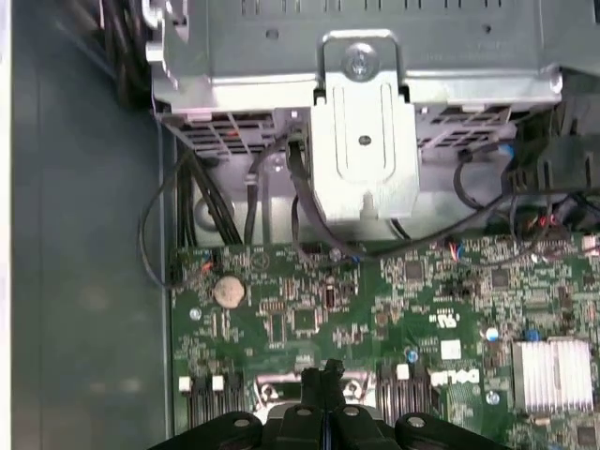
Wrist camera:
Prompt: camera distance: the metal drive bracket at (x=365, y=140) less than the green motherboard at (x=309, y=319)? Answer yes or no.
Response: yes

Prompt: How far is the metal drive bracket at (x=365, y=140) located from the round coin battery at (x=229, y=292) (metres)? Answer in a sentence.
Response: A straight line from the metal drive bracket at (x=365, y=140) to the round coin battery at (x=229, y=292) would be 0.13 m long.

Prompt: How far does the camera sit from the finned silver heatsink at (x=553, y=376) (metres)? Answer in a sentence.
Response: The finned silver heatsink at (x=553, y=376) lies at roughly 0.24 m from the camera.

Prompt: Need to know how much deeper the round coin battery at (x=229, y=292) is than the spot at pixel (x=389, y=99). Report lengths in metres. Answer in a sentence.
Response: The round coin battery at (x=229, y=292) sits deeper in the scene than the spot at pixel (x=389, y=99), by 0.07 m.

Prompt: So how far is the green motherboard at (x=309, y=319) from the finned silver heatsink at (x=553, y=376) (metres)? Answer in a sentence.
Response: The straight-line distance between the green motherboard at (x=309, y=319) and the finned silver heatsink at (x=553, y=376) is 0.16 m.

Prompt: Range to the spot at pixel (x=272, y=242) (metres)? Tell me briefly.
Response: The spot at pixel (x=272, y=242) sits 0.27 m from the camera.

